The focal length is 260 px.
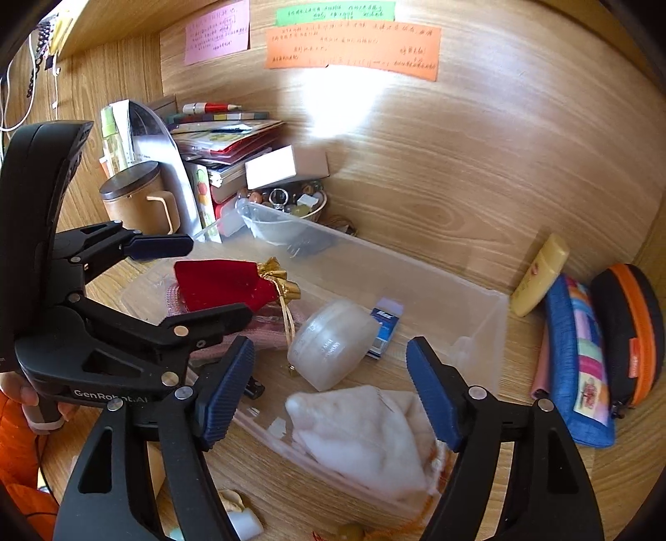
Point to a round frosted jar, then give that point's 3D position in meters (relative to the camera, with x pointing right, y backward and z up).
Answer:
[333,341], at (0.003, -0.146, -0.038)

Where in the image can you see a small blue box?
(385, 329)

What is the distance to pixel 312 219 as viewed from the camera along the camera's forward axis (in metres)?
0.282

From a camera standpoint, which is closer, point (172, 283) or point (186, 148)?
point (172, 283)

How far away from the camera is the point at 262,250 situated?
305 millimetres

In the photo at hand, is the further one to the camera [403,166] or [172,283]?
[403,166]

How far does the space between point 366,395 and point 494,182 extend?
0.247 meters

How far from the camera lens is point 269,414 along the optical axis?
172 mm

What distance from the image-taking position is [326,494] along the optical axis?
0.423 ft

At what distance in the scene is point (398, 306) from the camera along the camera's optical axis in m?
0.224

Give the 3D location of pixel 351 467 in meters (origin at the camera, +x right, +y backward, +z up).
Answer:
(0.009, -0.084, -0.078)

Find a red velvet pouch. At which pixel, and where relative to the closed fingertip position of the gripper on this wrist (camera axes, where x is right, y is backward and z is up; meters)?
(221, 283), offset (-0.076, -0.040, 0.032)

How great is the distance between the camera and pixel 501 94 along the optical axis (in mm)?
157

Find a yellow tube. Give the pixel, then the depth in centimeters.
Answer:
(541, 275), 20.0 centimeters

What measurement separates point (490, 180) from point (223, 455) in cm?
34.8

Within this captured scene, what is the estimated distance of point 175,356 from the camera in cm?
9.1

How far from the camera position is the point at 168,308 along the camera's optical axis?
0.478ft

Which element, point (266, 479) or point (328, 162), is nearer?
point (266, 479)

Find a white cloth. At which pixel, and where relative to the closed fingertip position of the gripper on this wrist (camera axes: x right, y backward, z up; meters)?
[366,433], offset (0.014, 0.043, -0.024)

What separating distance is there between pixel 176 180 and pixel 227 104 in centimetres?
12.4

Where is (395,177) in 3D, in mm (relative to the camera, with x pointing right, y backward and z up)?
(76, -273, 113)

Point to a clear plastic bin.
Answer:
(479, 300)

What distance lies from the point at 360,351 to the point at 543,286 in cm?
21.3
